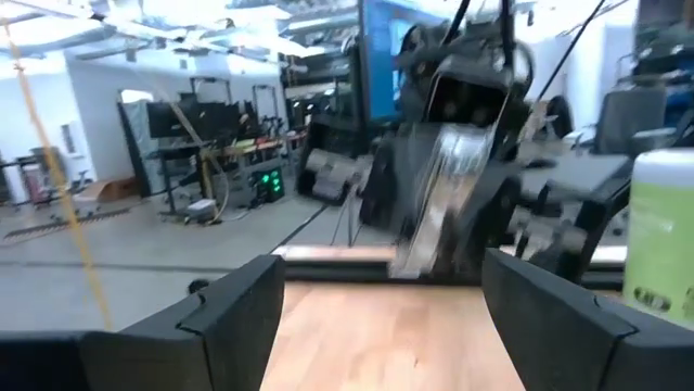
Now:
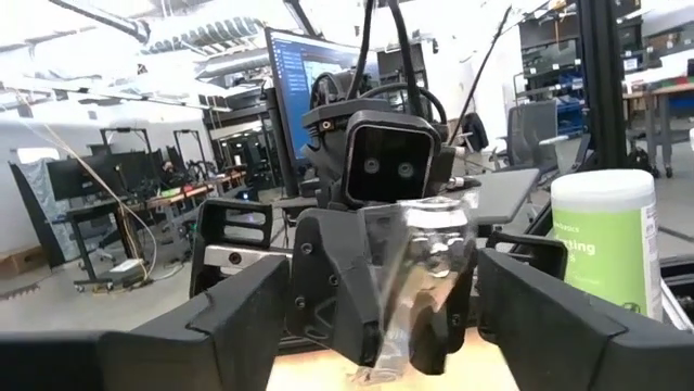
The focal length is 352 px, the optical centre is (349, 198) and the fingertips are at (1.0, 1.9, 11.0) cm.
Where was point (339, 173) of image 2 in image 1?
[422, 112]
